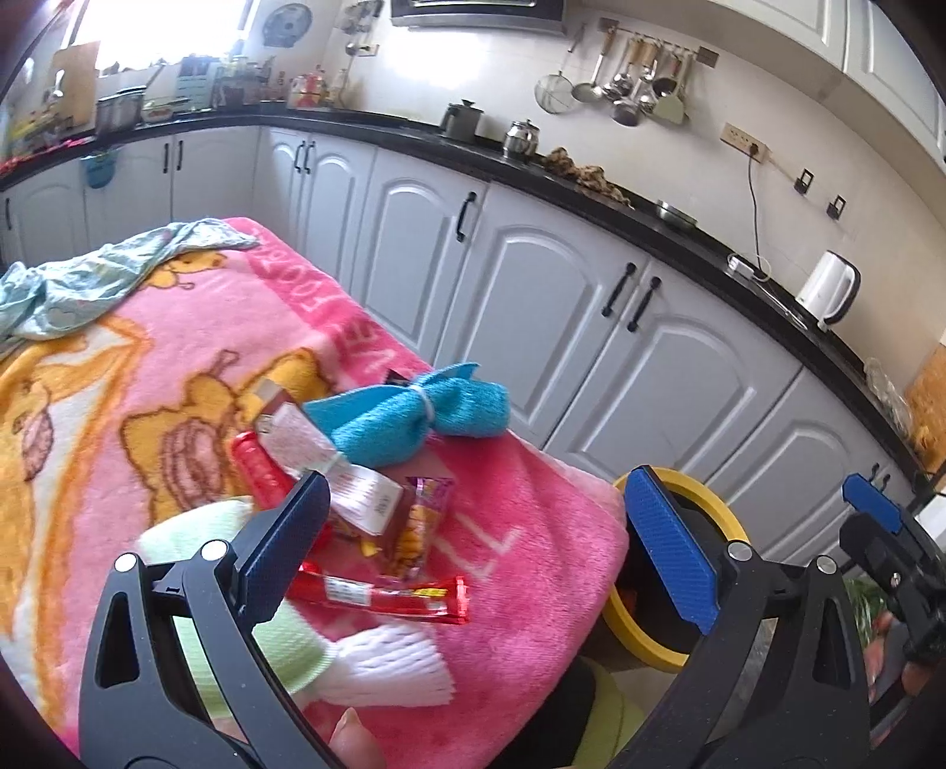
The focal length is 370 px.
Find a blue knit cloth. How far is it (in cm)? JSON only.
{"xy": [379, 425], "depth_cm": 24.6}
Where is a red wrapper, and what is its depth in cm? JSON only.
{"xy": [431, 601], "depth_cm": 15.3}
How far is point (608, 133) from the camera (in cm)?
98.4
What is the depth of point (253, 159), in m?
1.203
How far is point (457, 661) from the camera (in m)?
0.167
